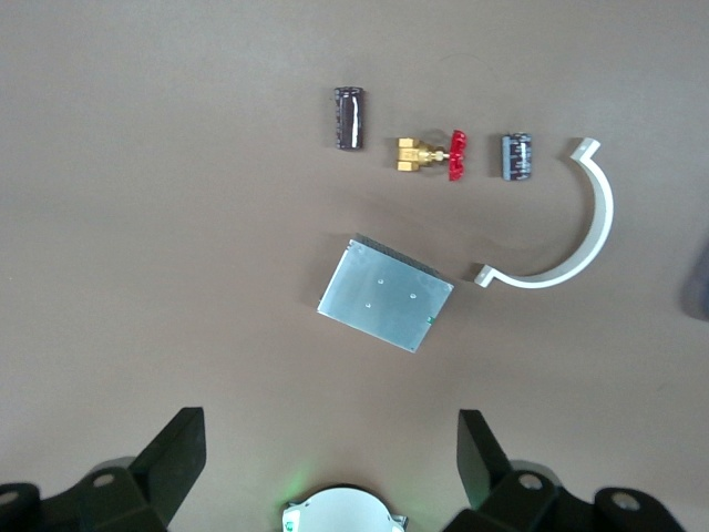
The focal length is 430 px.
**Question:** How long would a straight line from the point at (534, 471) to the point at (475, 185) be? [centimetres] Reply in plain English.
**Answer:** I'd say 42.1cm.

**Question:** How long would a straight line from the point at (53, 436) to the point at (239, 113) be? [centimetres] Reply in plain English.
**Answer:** I'd say 53.6cm.

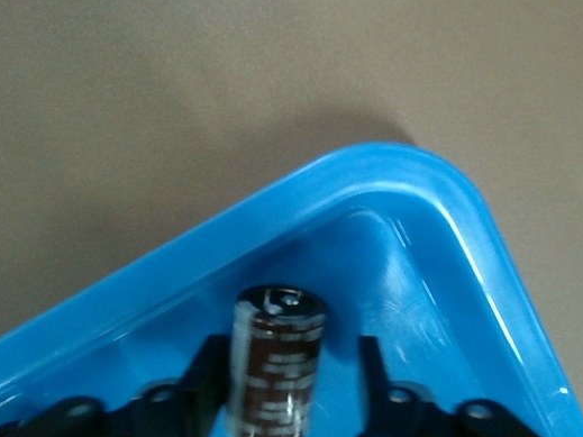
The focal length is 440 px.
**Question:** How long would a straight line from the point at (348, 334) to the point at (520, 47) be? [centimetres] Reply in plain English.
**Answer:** I'd say 11.6cm.

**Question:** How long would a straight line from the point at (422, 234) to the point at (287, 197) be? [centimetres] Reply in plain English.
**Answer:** I'd say 4.8cm.

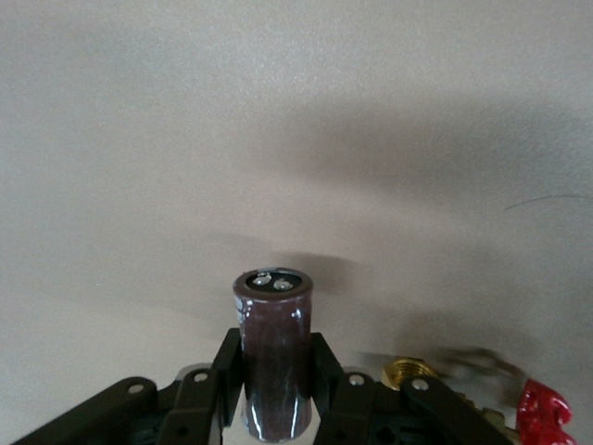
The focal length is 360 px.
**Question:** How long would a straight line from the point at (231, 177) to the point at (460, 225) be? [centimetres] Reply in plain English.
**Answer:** I'd say 10.4cm.

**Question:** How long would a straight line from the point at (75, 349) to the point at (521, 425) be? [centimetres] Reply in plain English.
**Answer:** I'd say 24.1cm.

